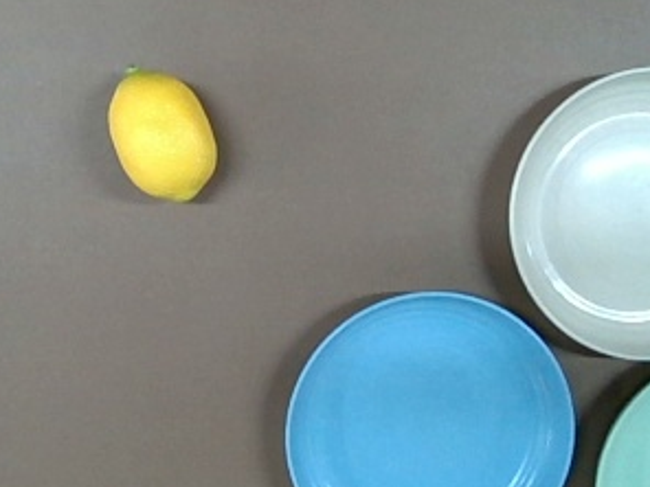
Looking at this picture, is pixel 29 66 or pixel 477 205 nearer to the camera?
pixel 29 66

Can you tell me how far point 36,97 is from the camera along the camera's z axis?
0.56 metres

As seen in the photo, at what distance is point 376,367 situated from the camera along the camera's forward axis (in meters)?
0.60

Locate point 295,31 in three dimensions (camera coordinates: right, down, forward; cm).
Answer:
(-2.1, -14.5, 58.2)

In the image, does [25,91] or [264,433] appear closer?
[25,91]

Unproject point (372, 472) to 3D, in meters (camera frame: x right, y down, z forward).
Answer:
(0.031, 0.161, 0.609)

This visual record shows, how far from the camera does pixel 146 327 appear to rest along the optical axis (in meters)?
0.58

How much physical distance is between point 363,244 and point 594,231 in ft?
0.52

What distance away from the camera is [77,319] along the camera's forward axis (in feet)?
1.90

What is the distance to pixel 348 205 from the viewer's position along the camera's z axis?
59.7 centimetres

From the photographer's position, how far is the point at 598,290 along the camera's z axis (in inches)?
24.24

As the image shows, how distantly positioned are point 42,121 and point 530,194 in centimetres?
33.6

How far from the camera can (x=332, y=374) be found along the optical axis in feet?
1.95

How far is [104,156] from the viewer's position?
571mm

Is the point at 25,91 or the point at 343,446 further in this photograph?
the point at 343,446

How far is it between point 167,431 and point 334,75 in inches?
10.79

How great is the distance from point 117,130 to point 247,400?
0.691 feet

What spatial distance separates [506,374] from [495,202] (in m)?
0.12

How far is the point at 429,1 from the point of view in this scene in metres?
0.59

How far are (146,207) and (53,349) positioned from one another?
0.391 ft

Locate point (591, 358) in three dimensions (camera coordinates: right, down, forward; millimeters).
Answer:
(186, 81, 630)
